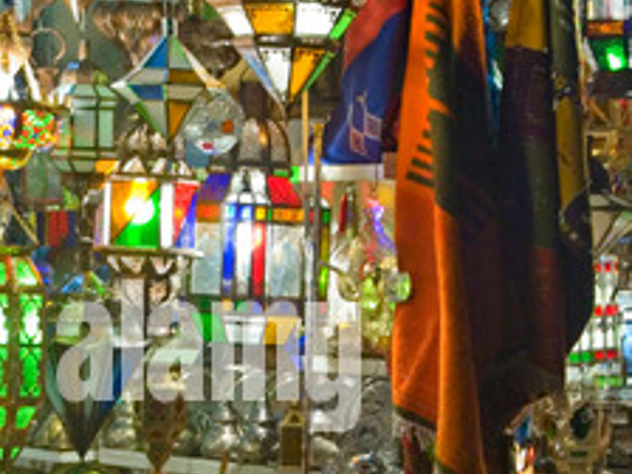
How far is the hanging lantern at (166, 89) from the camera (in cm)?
689.1
